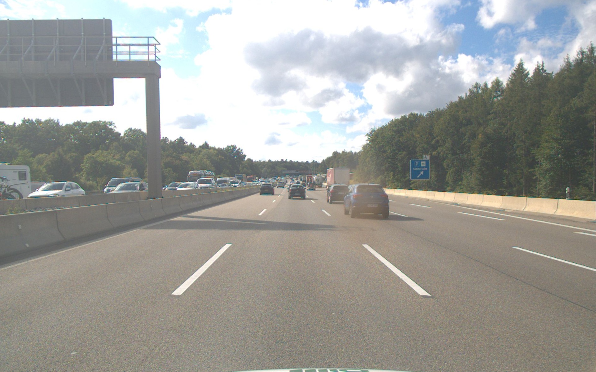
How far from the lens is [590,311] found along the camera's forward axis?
20.1 ft

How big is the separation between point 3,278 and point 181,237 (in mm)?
6532

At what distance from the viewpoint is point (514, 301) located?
6.67m

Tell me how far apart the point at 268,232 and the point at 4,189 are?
851 cm

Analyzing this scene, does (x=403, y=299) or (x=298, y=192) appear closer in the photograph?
(x=403, y=299)

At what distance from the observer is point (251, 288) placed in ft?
24.2

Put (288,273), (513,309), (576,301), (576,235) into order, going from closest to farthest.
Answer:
(513,309) < (576,301) < (288,273) < (576,235)

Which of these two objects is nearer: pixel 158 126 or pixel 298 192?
pixel 158 126

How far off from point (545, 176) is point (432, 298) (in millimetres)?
78062

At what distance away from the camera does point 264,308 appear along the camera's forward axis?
625 centimetres

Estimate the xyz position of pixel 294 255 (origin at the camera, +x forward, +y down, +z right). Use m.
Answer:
(10.85, 1.50, -0.18)

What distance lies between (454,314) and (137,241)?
992cm

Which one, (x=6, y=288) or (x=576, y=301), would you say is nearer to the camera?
(x=576, y=301)

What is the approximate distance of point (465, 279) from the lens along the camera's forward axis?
822 cm

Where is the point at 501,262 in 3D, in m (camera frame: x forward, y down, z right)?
(9.95, 1.51, 3.94)

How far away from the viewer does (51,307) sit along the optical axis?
6.23 metres

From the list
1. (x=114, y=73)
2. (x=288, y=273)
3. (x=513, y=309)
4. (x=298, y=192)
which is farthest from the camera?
(x=298, y=192)

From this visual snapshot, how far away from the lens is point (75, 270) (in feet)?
29.2

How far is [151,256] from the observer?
10638 millimetres

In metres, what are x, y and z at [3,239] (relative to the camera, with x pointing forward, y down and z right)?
(10.46, 1.13, -6.25)

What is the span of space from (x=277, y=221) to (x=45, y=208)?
8.77m

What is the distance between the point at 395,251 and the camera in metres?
11.4

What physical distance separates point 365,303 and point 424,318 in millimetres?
908
